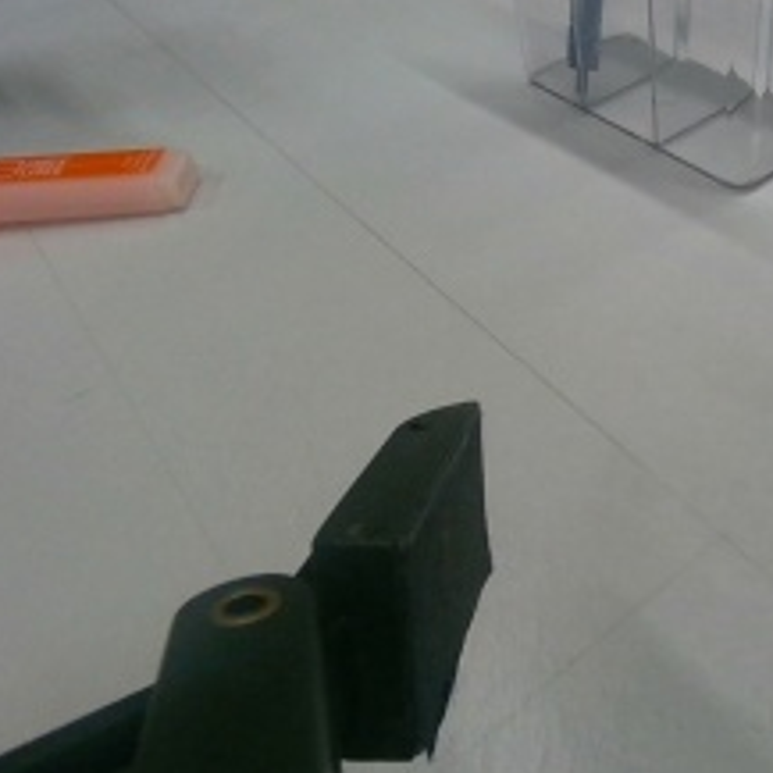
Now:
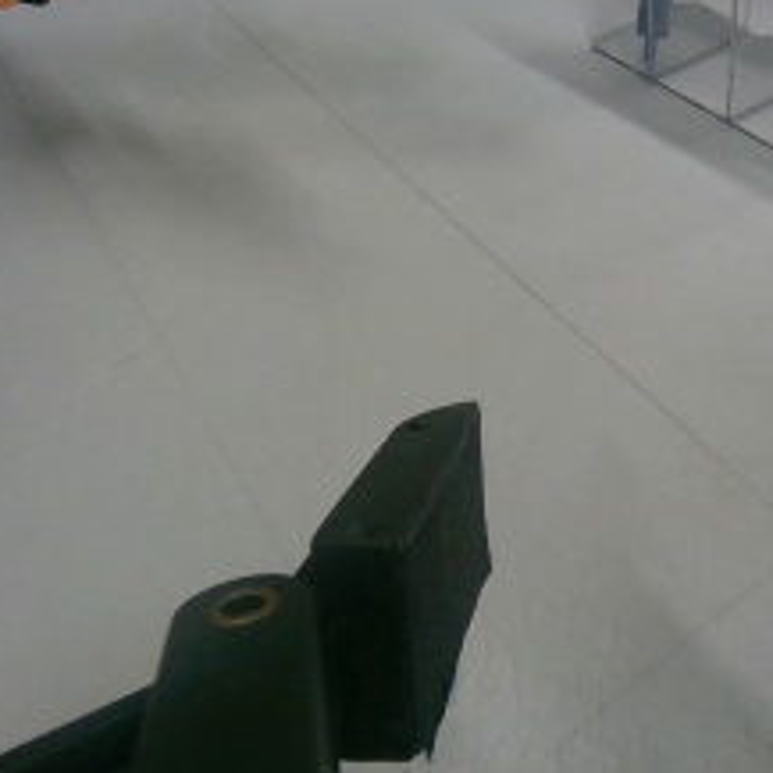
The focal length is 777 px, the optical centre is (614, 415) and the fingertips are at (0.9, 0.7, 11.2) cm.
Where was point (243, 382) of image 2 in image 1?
[191, 410]
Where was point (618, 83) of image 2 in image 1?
[553, 114]
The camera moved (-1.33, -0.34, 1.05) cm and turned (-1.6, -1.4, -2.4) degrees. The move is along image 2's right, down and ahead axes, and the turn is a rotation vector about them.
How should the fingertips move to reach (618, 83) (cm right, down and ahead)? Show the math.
In image 1: (553, 114)
Lens distortion: small
Without the rotation = (553, 114) rotated by (1.6, 1.4, 2.4) degrees = (585, 87)
Parallax in x = 585 - 618 = -33 px
Pixels from centre = 585 - 614 = -29 px
Depth = (focal length * move right - pixels from centre * move ahead) / parallax = (777 * (-1.33) - (-29) * 1.05) / (-33) = (-1033.41 - (-30.45)) / (-33) = -1002.96 / (-33) = 30.4 cm
Right of the camera = (x - centre x) * depth / focal length = (618 - 614) * 30.4 / 777 = 0.2 cm
Down from the camera = (y - centre y) * depth / focal length = (83 - 415) * 30.4 / 777 = -13.0 cm
Offset = (right, down, depth) - fingertips = (0.2, -13.0, 30.4) - (0.9, 0.7, 11.2) = (-0.7, -13.7, 19.2) cm
Between the fingers? no
